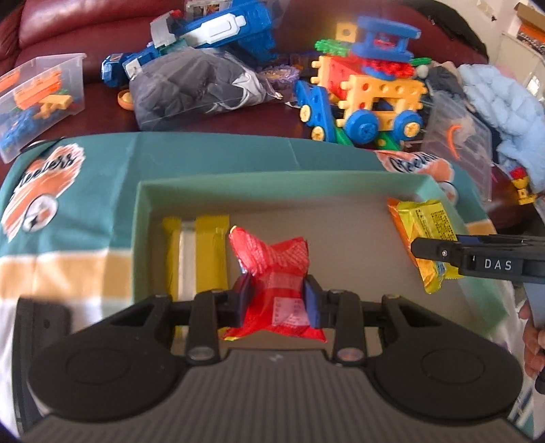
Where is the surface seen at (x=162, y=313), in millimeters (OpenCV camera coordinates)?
(-39, 33, 78)

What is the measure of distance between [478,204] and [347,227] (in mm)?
312

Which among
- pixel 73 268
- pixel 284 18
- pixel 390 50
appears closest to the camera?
pixel 73 268

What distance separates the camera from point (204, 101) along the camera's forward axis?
0.43 m

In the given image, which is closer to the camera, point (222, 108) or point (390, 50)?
point (390, 50)

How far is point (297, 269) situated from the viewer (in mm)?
147

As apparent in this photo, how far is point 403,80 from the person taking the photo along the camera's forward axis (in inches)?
15.45

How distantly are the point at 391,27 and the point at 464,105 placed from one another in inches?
28.12

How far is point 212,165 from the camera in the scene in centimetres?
31.1

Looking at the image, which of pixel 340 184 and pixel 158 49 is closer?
pixel 340 184

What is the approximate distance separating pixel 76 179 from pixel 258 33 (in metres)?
0.51

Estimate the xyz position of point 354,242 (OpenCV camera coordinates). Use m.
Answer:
(0.093, 0.028, 0.285)

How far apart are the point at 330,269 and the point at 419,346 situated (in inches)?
7.98

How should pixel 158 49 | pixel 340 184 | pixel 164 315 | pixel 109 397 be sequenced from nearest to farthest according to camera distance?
pixel 109 397 → pixel 164 315 → pixel 340 184 → pixel 158 49

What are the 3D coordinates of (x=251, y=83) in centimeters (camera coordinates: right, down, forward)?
(-4.6, -26.4, 44.7)

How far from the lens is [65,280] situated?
181 mm

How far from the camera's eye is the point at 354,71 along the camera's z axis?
0.40 m

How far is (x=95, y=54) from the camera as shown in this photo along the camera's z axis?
1.676 ft

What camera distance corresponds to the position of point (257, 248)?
15.1 centimetres

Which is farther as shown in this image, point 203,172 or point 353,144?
point 353,144

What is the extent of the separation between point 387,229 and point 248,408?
0.31 metres

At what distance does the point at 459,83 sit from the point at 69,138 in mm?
1285

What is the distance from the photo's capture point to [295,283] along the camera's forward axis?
5.61 inches
